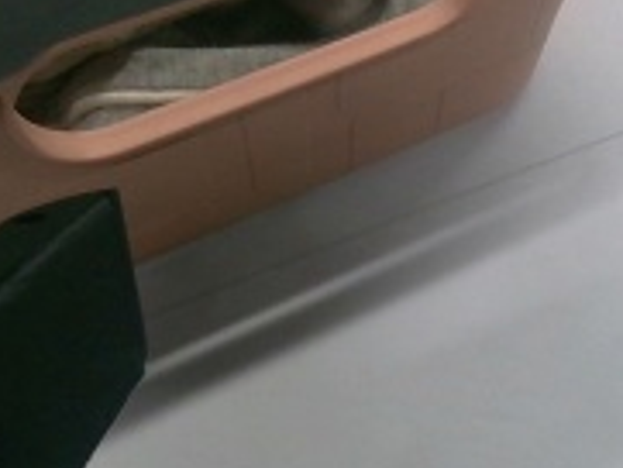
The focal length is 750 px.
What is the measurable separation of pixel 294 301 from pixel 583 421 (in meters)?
0.071

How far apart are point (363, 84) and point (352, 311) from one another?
0.169 ft

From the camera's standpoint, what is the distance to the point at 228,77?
0.472 ft

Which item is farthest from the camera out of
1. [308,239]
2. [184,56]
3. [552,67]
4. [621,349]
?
[552,67]

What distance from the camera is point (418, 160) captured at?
19.4 centimetres

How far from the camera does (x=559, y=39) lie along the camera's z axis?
0.698 ft

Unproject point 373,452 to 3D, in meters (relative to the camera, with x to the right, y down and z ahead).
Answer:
(0.013, 0.046, 0.156)

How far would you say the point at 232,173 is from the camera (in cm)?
16.4

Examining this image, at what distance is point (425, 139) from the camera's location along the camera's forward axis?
7.71 inches

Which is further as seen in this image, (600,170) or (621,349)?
(600,170)

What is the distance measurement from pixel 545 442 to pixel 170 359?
8.4 centimetres

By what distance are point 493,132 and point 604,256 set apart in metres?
0.045

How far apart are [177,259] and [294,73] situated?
0.062 metres

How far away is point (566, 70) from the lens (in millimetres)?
207

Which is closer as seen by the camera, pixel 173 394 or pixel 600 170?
pixel 173 394

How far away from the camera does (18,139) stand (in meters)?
0.122

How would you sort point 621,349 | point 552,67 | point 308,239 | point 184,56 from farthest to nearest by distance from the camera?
1. point 552,67
2. point 308,239
3. point 621,349
4. point 184,56

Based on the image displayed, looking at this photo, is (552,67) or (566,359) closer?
(566,359)

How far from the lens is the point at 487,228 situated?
182 millimetres

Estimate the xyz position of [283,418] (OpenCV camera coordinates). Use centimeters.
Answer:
(-0.5, 4.0, 16.1)

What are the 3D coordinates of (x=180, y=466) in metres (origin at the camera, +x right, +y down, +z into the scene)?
(-0.027, 0.048, 0.158)

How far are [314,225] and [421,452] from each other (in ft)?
0.202

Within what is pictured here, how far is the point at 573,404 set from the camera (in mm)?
157
